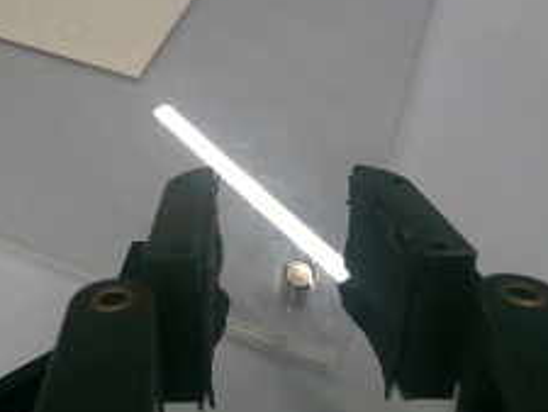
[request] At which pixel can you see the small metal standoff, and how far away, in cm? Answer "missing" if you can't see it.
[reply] (298, 276), 14.9 centimetres
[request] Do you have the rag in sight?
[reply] no
